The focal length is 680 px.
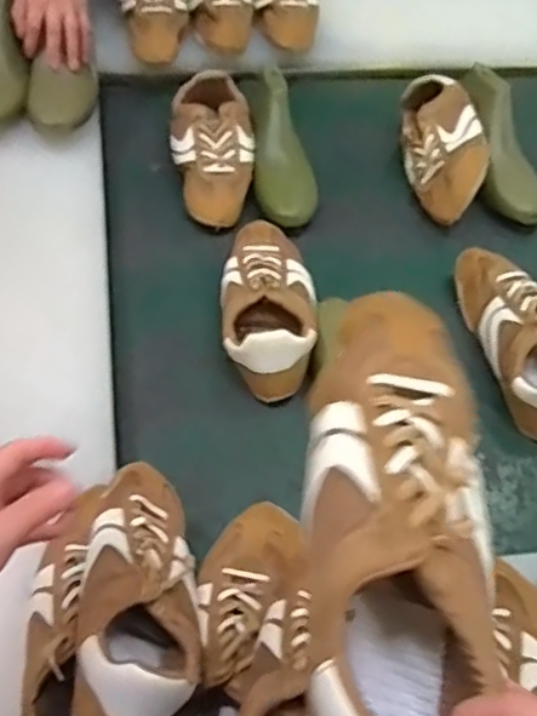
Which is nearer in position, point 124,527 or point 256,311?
point 124,527

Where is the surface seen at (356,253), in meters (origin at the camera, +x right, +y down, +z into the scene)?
(0.120, -0.139, 0.977)

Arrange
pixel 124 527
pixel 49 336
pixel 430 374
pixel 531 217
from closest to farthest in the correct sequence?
pixel 430 374 → pixel 124 527 → pixel 49 336 → pixel 531 217

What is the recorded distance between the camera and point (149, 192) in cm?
98.2

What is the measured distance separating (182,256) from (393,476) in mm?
658

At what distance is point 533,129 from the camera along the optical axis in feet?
3.696

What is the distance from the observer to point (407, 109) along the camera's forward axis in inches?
42.71

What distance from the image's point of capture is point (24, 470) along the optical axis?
1.349 feet

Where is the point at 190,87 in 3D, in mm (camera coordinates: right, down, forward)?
(-115, -382, 1033)

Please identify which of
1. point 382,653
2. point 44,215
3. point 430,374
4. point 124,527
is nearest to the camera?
point 382,653

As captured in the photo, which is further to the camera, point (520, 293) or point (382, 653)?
point (520, 293)

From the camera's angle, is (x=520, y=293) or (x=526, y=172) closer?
(x=520, y=293)

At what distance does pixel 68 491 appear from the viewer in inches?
15.41

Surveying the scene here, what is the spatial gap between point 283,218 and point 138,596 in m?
0.618

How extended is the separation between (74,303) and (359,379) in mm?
549

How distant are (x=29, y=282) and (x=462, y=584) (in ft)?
2.212

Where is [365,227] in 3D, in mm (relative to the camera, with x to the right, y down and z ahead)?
(135, -181, 1012)

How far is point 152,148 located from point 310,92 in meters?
0.293

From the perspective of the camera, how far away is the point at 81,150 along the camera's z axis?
3.200 feet

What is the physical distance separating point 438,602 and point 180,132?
85.7 centimetres

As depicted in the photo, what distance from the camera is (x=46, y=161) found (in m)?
0.942

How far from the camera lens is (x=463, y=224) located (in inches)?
39.75

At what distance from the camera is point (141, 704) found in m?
0.414
